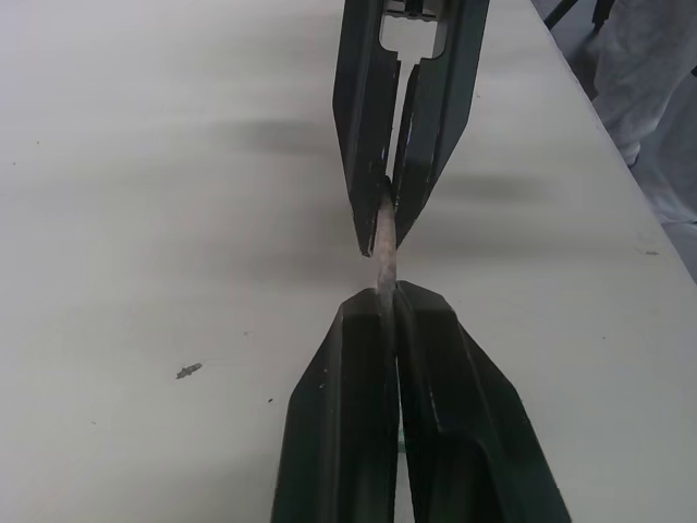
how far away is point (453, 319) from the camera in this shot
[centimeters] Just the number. 7.6
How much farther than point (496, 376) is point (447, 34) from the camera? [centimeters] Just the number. 3.4
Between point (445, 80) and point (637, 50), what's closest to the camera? point (445, 80)
